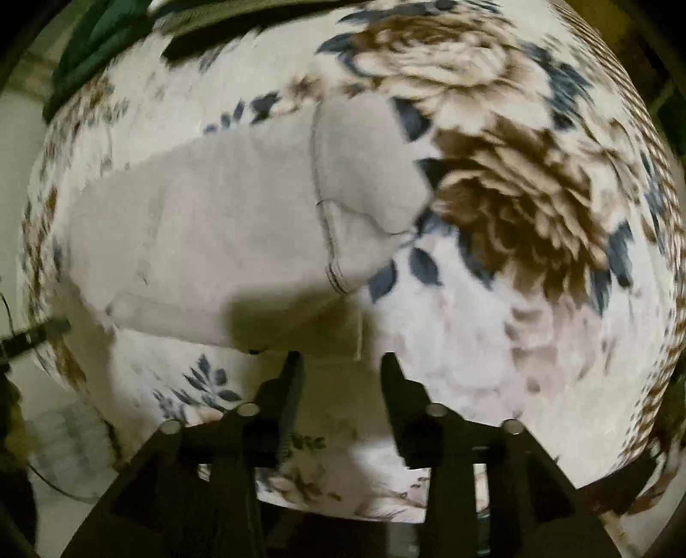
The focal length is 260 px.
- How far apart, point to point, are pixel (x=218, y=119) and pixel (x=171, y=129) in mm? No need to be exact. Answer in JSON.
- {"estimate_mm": 78}
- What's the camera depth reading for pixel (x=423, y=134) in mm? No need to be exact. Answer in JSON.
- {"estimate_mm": 162}
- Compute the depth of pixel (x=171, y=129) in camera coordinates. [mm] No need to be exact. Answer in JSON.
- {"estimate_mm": 213}
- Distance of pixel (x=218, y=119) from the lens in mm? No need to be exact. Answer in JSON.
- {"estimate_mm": 199}
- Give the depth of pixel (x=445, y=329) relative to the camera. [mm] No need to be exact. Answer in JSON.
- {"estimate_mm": 157}
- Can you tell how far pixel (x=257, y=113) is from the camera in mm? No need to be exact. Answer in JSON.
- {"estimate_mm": 190}
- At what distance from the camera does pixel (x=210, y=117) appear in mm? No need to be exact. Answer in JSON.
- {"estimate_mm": 202}
